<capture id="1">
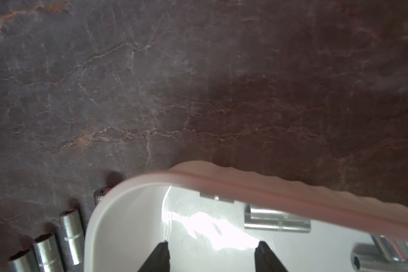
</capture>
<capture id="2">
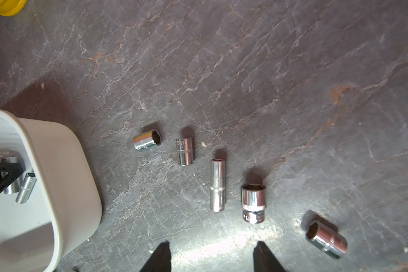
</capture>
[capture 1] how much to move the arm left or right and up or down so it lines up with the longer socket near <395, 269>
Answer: right 124 millimetres, down 32 millimetres
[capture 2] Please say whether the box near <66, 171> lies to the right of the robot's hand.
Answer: no
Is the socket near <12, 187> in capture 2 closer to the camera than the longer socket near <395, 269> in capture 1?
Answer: no
